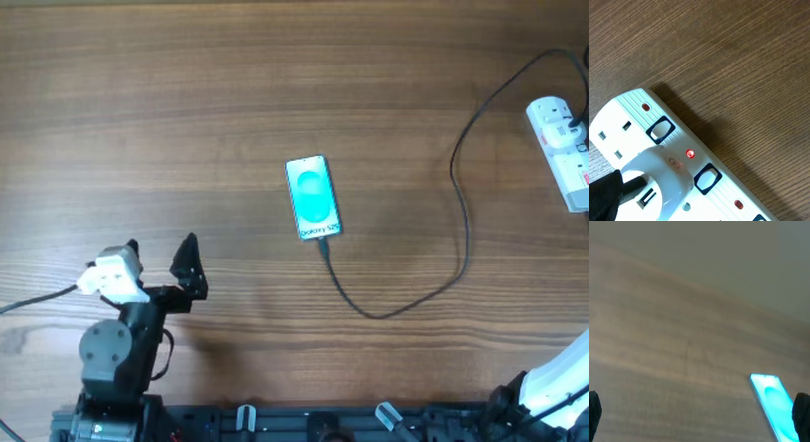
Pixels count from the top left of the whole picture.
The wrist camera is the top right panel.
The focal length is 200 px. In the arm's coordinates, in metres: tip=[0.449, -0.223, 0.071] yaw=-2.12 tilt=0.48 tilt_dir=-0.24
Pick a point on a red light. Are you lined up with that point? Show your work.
Red light: pixel (689, 153)
Spot straight below the gripper: (732, 152)
Offset right in the picture ≈ -0.032 m
Offset up in the picture ≈ 0.002 m
Picture right, in the arm's axes = (cos(yaw), sin(yaw)) = (cos(-2.12), sin(-2.12)) = (-0.522, -0.853)
Picture up, in the arm's axes = (-sin(yaw), cos(yaw)) = (0.853, -0.522)
Move = offset right · picture right + offset up · picture up = -0.032 · (-0.522, -0.853) + 0.002 · (0.853, -0.522) = (0.018, 0.026) m
Target = tip + move = (0.449, -0.223) + (0.018, 0.026) = (0.467, -0.197) m
Distance to move = √(0.018² + 0.026²) = 0.032 m
Lined up (within 0.02 m)? 0.032 ≥ 0.02, so no
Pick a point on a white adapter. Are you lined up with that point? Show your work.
White adapter: pixel (656, 178)
Spot straight below the gripper: (732, 152)
Offset right in the picture ≈ -0.041 m
Offset up in the picture ≈ -0.006 m
Picture right, in the arm's axes = (cos(yaw), sin(yaw)) = (cos(-2.12), sin(-2.12)) = (-0.522, -0.853)
Picture up, in the arm's axes = (-sin(yaw), cos(yaw)) = (0.853, -0.522)
Move = offset right · picture right + offset up · picture up = -0.041 · (-0.522, -0.853) + (-0.006) · (0.853, -0.522) = (0.016, 0.038) m
Target = tip + move = (0.449, -0.223) + (0.016, 0.038) = (0.465, -0.185) m
Distance to move = √(0.016² + 0.038²) = 0.041 m
Lined up (within 0.02 m)? 0.041 ≥ 0.02, so no
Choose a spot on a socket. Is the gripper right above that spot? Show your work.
Socket: pixel (628, 120)
Spot straight below the gripper: (732, 152)
Offset right in the picture ≈ -0.084 m
Offset up in the picture ≈ 0.027 m
Picture right, in the arm's axes = (cos(yaw), sin(yaw)) = (cos(-2.12), sin(-2.12)) = (-0.522, -0.853)
Picture up, in the arm's axes = (-sin(yaw), cos(yaw)) = (0.853, -0.522)
Move = offset right · picture right + offset up · picture up = -0.084 · (-0.522, -0.853) + 0.027 · (0.853, -0.522) = (0.067, 0.058) m
Target = tip + move = (0.449, -0.223) + (0.067, 0.058) = (0.516, -0.165) m
Distance to move = √(0.067² + 0.058²) = 0.089 m
Lined up (within 0.02 m)? 0.089 ≥ 0.02, so no
